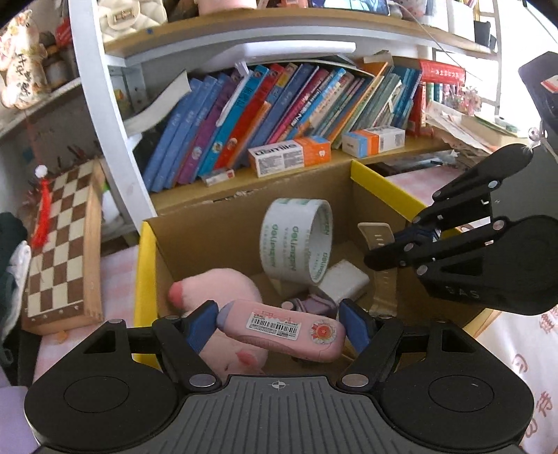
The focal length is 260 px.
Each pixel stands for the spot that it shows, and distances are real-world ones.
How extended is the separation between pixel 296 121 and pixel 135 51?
0.33 m

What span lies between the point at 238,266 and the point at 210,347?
0.12 m

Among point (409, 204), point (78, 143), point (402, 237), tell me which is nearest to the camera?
point (402, 237)

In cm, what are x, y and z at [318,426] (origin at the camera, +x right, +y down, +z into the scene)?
(0.8, 3.9, 4.4)

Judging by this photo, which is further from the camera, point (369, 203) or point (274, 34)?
point (274, 34)

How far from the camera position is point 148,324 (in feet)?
0.48

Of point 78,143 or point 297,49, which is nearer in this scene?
point 297,49

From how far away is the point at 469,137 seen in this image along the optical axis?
0.40m

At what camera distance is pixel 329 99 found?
1.476ft

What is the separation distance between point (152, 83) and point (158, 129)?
7.97 inches

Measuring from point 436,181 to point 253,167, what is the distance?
0.37 m

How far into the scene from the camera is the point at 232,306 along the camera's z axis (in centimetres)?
14.0

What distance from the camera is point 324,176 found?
0.896ft

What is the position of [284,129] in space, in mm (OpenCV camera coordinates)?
(9, -209, 459)

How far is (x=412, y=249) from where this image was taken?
0.474 ft

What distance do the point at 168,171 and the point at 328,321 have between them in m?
0.42

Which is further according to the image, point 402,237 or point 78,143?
point 78,143

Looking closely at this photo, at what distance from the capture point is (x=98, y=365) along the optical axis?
0.06 metres

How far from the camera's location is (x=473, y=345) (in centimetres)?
6.4

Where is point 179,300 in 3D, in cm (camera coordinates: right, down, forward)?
(-8.4, 5.0, 20.2)

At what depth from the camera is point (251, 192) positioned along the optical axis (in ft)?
0.83

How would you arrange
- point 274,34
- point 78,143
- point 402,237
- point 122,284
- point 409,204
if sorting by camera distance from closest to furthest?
1. point 402,237
2. point 409,204
3. point 122,284
4. point 274,34
5. point 78,143

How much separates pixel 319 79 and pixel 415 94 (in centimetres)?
26.9
